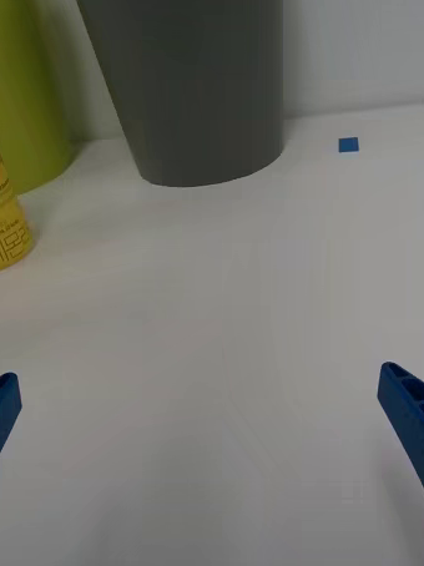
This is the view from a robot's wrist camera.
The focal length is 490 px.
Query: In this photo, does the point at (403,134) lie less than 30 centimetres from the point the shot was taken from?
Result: no
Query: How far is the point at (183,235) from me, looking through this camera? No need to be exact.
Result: Its depth is about 39 centimetres.
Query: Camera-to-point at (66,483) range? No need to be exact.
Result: Approximately 22 centimetres.
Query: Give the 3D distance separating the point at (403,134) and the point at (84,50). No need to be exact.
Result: Estimated: 38 centimetres.
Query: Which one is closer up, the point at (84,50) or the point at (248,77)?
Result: The point at (248,77) sits closer.
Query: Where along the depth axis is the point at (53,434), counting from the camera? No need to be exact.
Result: 25 centimetres or so.
